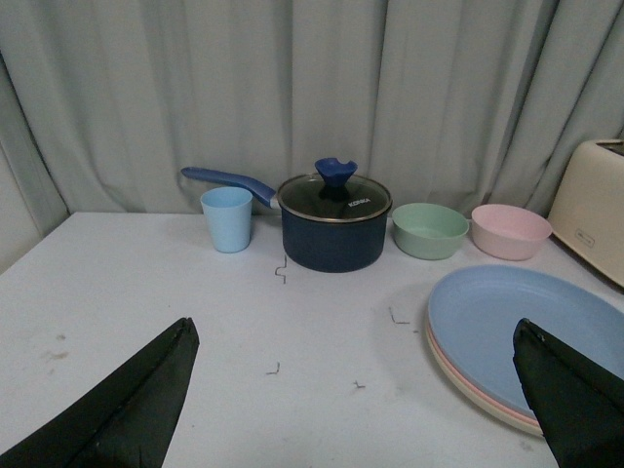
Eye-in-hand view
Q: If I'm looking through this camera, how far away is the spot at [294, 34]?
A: 0.513m from the camera.
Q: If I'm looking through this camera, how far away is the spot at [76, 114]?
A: 0.585m from the camera.
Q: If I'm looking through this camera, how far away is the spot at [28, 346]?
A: 0.438m from the camera.
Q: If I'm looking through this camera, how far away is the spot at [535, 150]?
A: 0.614m from the camera.
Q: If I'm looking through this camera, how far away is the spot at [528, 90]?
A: 0.579m from the camera.
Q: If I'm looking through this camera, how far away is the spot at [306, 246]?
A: 0.551m from the camera.
